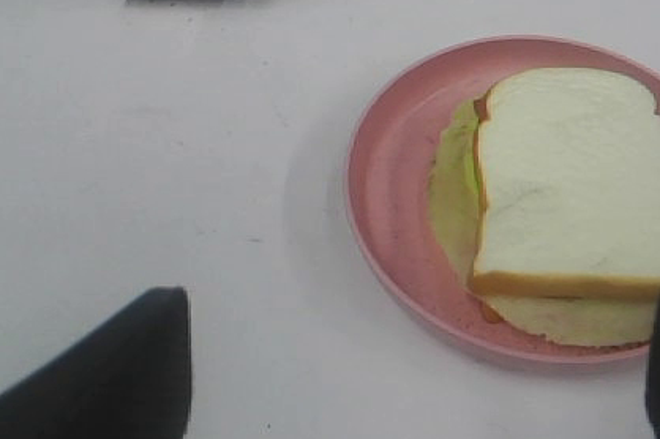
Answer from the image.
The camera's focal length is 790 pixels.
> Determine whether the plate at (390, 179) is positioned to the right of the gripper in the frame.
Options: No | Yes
No
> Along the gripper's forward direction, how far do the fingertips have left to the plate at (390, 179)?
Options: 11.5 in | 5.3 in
11.5 in
